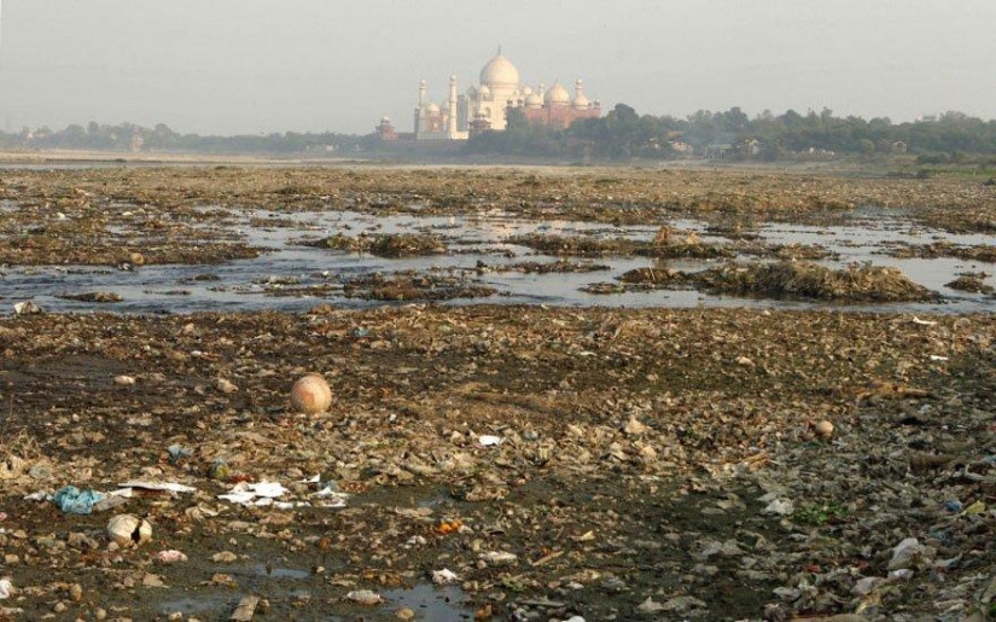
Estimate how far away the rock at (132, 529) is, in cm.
624.2
